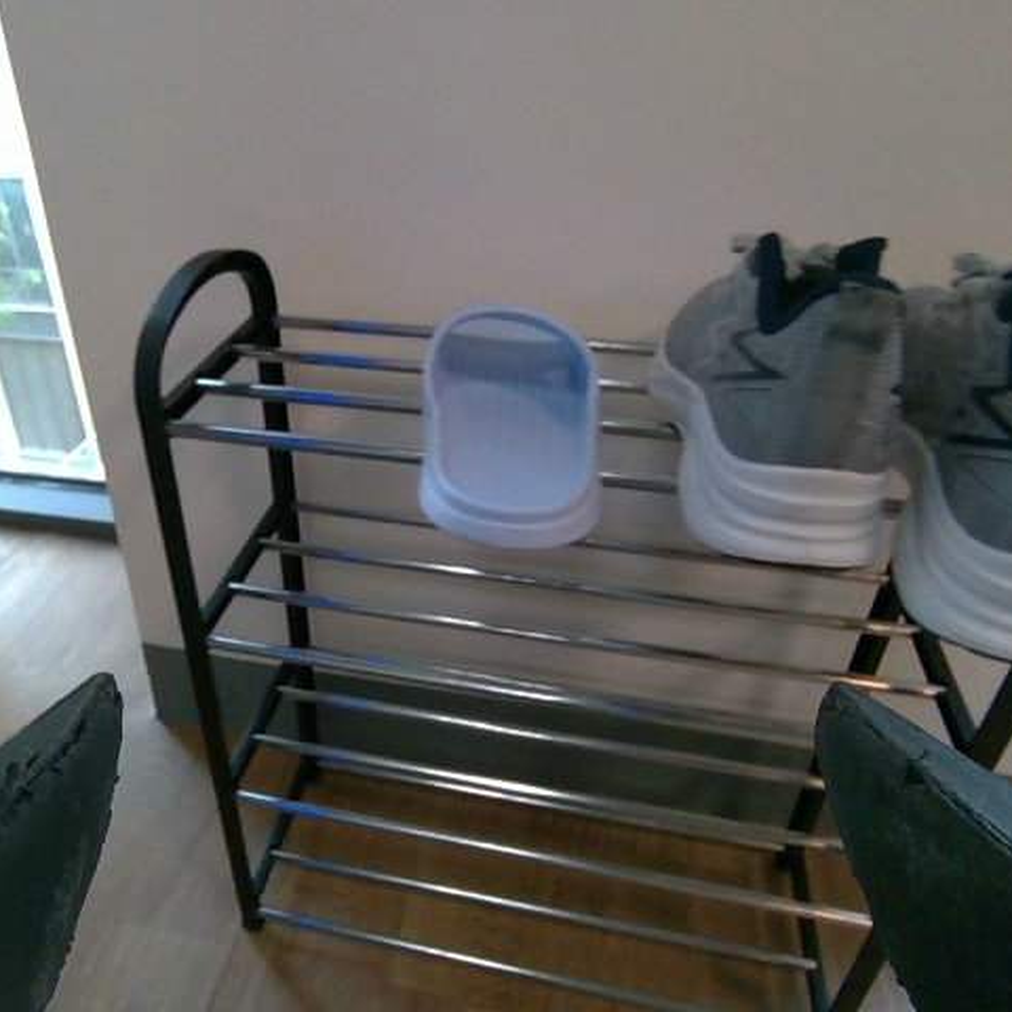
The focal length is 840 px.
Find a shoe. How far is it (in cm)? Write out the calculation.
Pixel: (776, 367)
Opposite edges: (765, 558), (782, 245)
Apparent size = √((782 − 765)² + (558 − 245)²) = 313 px
True size ≈ 13.3 cm
Distance = focal length × true size / apparent size = 840 × 13.3 / 313 = 35.7 cm
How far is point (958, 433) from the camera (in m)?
0.31
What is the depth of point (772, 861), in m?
0.81
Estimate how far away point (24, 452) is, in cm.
140.0
